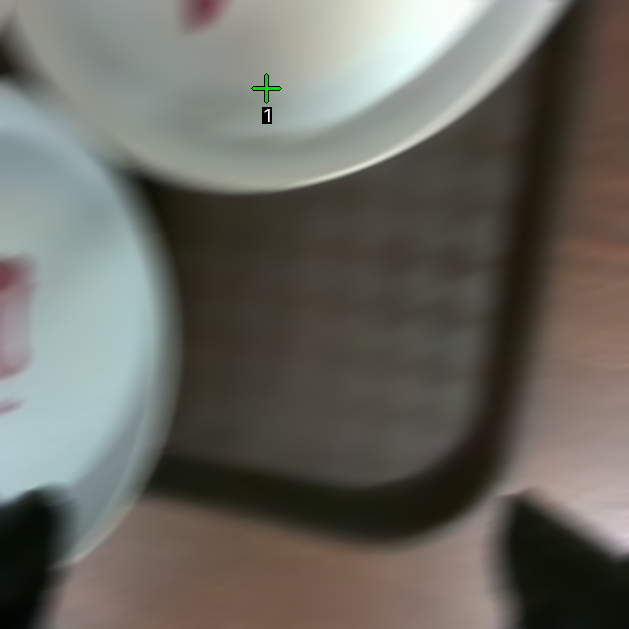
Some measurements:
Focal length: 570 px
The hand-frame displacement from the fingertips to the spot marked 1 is 0.4cm to the left, 6.1cm up and 12.8cm forward.
